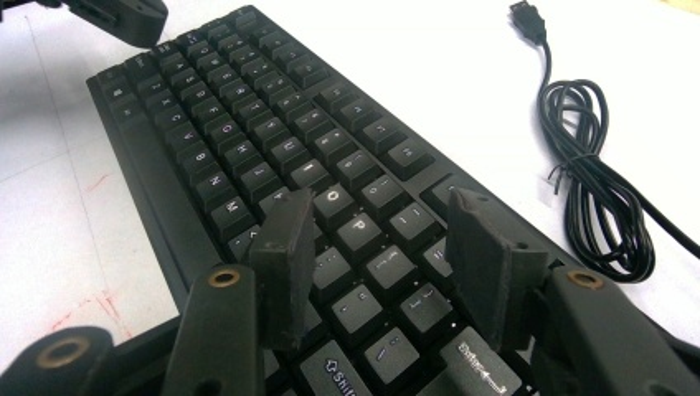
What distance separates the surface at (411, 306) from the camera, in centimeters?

12.2 cm

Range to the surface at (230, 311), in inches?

2.4 in

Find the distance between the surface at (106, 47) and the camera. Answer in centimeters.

28.5 cm

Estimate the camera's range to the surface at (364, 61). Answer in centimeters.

24.3 cm

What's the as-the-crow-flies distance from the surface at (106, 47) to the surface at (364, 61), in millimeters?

211 mm

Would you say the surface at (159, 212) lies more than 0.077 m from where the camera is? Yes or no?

yes

